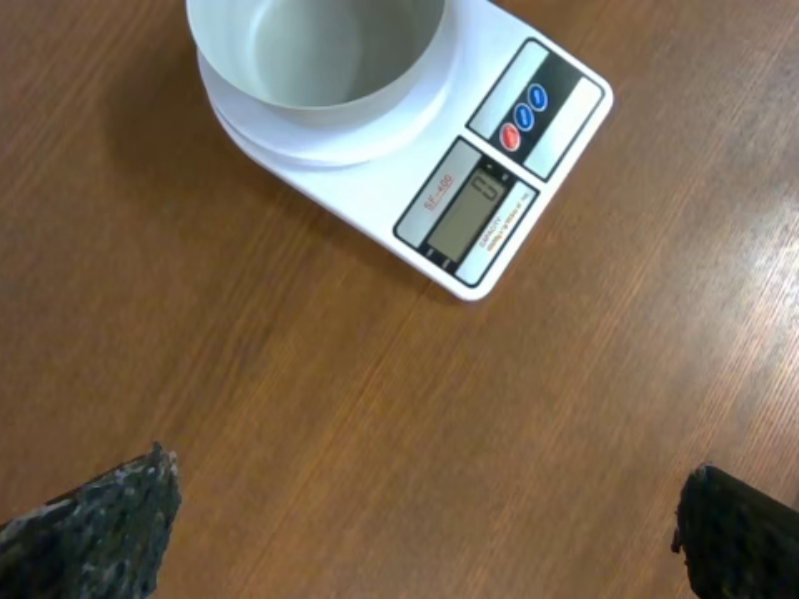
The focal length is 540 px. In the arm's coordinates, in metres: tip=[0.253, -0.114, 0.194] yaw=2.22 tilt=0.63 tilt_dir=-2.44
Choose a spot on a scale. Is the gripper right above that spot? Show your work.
Scale: at (438, 175)
Where the gripper would land: (447, 424)
Error right in the picture ≈ -0.005 m
Error up in the picture ≈ 0.134 m
Picture right, in the arm's axes = (cos(yaw), sin(yaw)) = (cos(2.22), sin(2.22)) = (-0.605, 0.797)
Picture up, in the arm's axes = (-sin(yaw), cos(yaw)) = (-0.797, -0.605)
Move = error right × picture right + error up × picture up = -0.005 × (-0.605, 0.797) + 0.134 × (-0.797, -0.605) = (-0.104, -0.085) m
Goal = tip + move = (0.253, -0.114) + (-0.104, -0.085) = (0.149, -0.199) m
Distance to move = √((-0.104)² + (-0.085)²) = 0.134 m
Lined up (within 0.02 m)? 0.134 ≥ 0.02, so no
